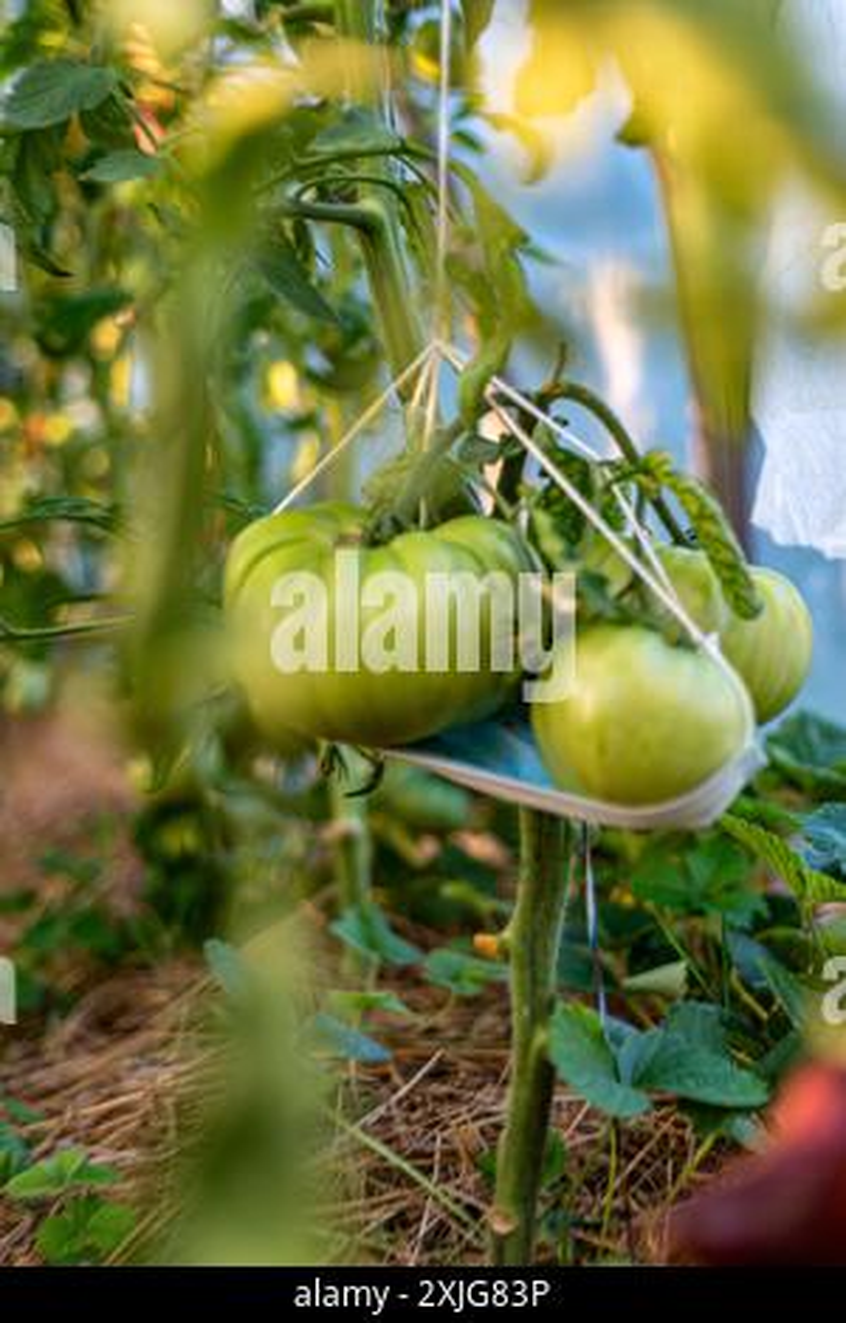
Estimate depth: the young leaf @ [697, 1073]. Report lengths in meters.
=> around 0.804 m
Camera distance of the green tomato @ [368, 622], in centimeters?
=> around 69.2 cm
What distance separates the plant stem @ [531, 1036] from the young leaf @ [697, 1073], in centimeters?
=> around 6.8 cm
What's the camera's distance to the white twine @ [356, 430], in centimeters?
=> around 75.9 cm
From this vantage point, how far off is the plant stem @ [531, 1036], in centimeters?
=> around 78.6 cm
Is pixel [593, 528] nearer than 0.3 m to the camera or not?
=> no
